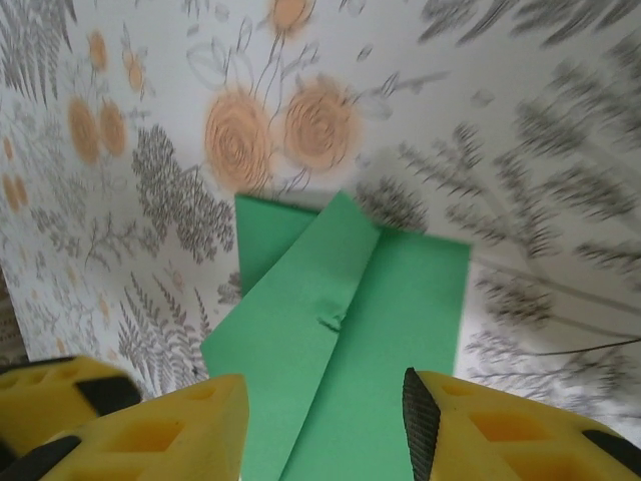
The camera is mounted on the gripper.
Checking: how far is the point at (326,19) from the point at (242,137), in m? 0.054 metres
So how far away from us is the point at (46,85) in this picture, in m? 0.259 metres
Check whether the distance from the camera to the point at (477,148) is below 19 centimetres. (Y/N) Y
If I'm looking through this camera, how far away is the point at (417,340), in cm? 12.2 centimetres
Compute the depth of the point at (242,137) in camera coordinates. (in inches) 5.9 inches
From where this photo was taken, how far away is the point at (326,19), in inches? 4.5 inches
